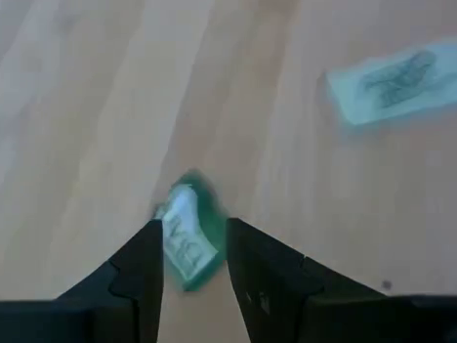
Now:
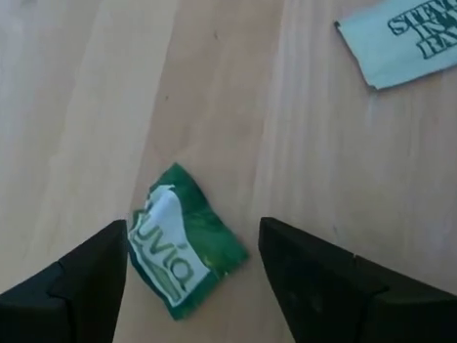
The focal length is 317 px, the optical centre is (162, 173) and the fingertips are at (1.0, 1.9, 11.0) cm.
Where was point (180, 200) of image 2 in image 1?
[197, 197]
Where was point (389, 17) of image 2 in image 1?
[362, 74]
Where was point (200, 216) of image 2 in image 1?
[212, 210]
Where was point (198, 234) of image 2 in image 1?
[209, 224]
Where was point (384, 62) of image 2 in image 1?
[357, 106]
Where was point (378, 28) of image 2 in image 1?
[355, 81]
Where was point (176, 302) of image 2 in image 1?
[188, 277]
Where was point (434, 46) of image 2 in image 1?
[392, 98]
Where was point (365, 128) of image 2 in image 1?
[341, 153]
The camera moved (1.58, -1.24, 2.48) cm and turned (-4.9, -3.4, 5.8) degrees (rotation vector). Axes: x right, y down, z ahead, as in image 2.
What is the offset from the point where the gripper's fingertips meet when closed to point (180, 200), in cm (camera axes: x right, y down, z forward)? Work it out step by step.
Match in image 1: (197, 197)
Lens distortion: small
Corrected for the turn = (197, 197) rotated by (4.9, 3.4, -5.8) degrees = (217, 165)
Parallax in x = 217 - 180 = 37 px
Pixels from centre = 217 - 162 = 55 px
Depth = (focal length * move right - pixels from centre * move ahead) / parallax = (317 * 1.58 - 55 * 2.48) / 37 = (500.86 - 136.4) / 37 = 364.46 / 37 = 9.9 cm
Right of the camera = (x - centre x) * depth / focal length = (180 - 162) * 9.9 / 317 = 0.6 cm
Down from the camera = (y - centre y) * depth / focal length = (200 - 173) * 9.9 / 317 = 0.8 cm
From the fingertips = (right, down, depth) - fingertips = (0.6, 0.8, 9.9) - (1.0, 1.9, 11.0) = (-0.4, -1.1, -1.1) cm
Between the fingers? maybe
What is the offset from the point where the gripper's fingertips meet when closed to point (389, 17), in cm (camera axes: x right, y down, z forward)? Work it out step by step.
Match in image 1: (362, 74)
Lens distortion: small
Corrected for the turn = (362, 74) rotated by (4.9, 3.4, -5.8) degrees = (384, 16)
Parallax in x = 384 - 389 = -5 px, too small to triangulate
Depth by eye ~ 10.0 cm
Right of the camera = (x - centre x) * depth / focal length = (389 - 162) * 10.0 / 317 = 7.2 cm
Down from the camera = (y - centre y) * depth / focal length = (17 - 173) * 10.0 / 317 = -4.9 cm
From the fingertips = (right, down, depth) - fingertips = (7.2, -4.9, 10.0) - (1.0, 1.9, 11.0) = (6.2, -6.8, -1.0) cm
Between the fingers? no
